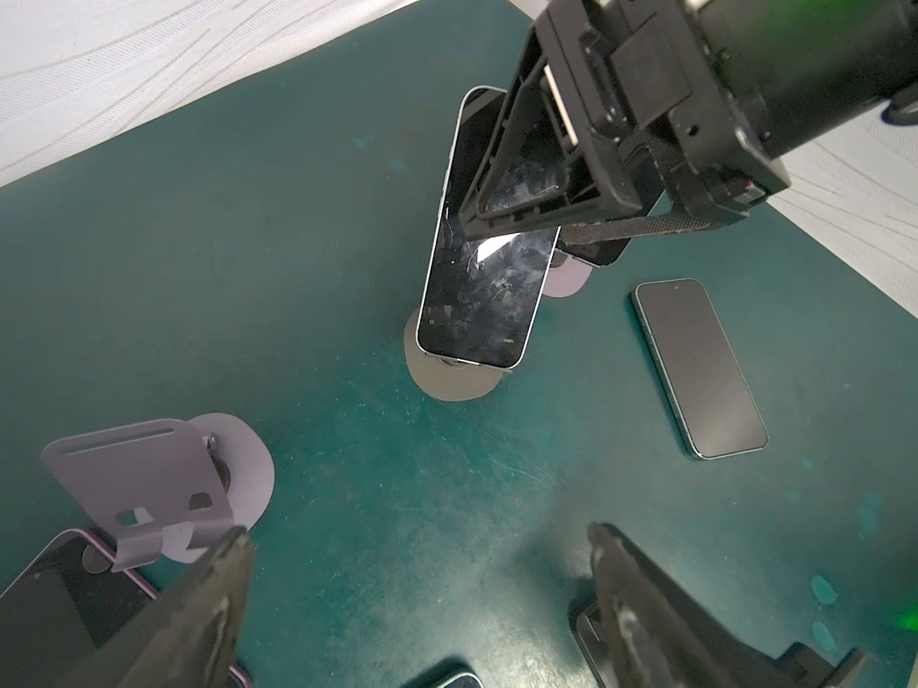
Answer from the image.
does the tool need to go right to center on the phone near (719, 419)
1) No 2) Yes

2) Yes

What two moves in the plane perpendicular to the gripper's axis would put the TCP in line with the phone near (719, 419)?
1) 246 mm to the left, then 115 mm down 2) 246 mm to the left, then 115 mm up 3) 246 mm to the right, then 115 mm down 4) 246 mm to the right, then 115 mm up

3) 246 mm to the right, then 115 mm down

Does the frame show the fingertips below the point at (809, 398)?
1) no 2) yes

2) yes

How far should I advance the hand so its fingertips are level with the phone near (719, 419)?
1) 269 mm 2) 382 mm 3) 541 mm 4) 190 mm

4) 190 mm

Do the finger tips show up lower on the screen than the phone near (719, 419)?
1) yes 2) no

1) yes

